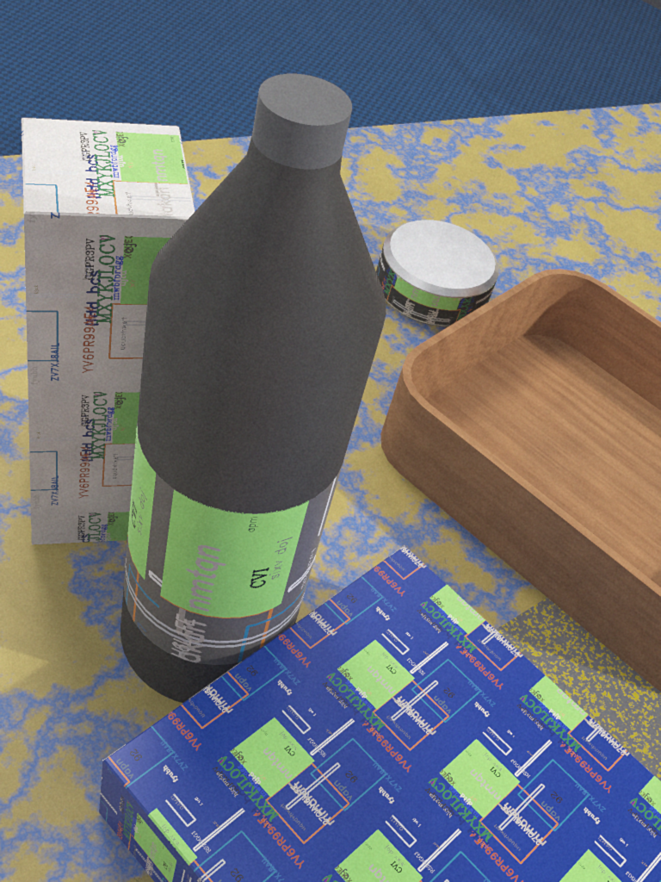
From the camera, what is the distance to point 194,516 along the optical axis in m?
0.43

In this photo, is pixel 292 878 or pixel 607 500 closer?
pixel 292 878

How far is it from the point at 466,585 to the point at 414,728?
0.14 metres

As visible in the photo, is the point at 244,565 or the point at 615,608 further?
the point at 615,608

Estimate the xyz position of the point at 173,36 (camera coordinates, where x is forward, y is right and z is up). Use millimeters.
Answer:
(2313, -335, 863)

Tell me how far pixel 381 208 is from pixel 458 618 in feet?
1.38

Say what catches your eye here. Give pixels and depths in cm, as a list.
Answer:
- can (435, 271): 75.5 cm

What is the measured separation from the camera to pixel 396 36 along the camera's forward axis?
2.50 m

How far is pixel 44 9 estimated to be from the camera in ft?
7.51

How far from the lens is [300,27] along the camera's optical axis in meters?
2.44

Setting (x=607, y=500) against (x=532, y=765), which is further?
(x=607, y=500)

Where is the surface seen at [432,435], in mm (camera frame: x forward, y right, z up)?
(629, 59, 3)

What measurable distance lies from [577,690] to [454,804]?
14.1cm

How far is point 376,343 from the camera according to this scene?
0.40 meters

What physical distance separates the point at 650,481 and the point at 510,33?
2.19 meters

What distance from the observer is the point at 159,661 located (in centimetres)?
51.8

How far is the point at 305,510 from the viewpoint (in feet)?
1.45

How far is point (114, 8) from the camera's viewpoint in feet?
7.70
